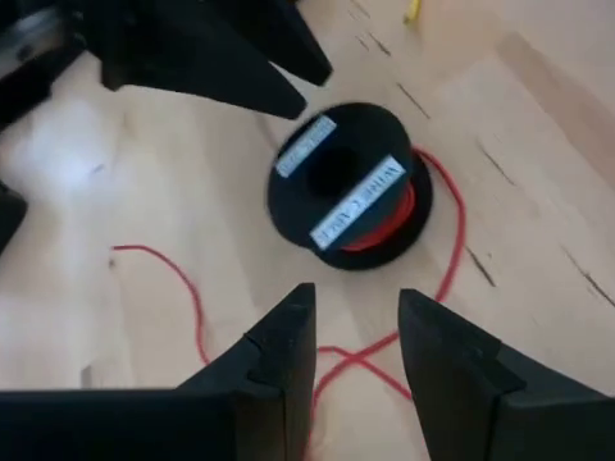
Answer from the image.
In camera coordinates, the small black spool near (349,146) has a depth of 17.3 centimeters.
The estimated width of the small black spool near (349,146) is 6.3 centimeters.
